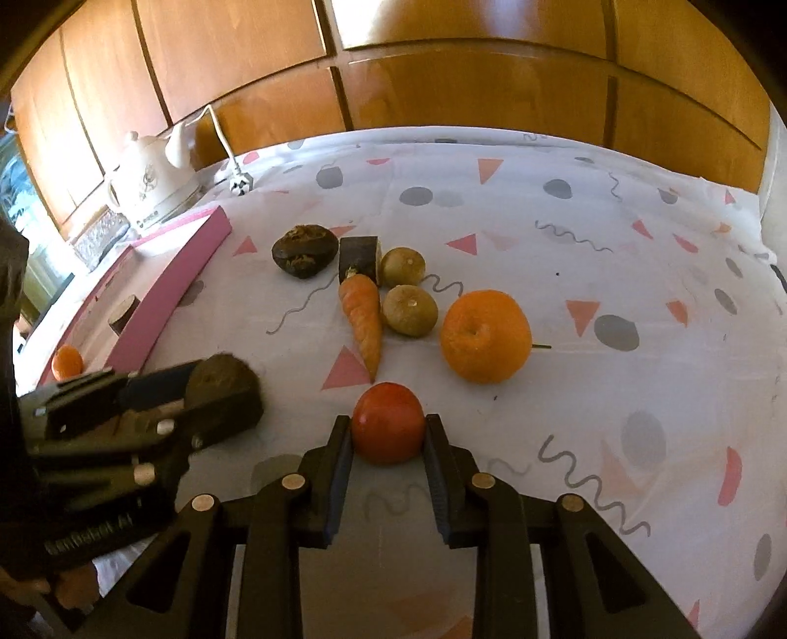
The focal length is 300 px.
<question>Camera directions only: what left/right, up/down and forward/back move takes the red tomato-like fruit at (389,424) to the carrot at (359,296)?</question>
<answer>1.5cm to the left, 5.3cm up, 4.9cm forward</answer>
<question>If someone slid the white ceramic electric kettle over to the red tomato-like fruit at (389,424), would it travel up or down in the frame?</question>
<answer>Down</answer>
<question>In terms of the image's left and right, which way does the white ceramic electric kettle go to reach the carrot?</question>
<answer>Right</answer>
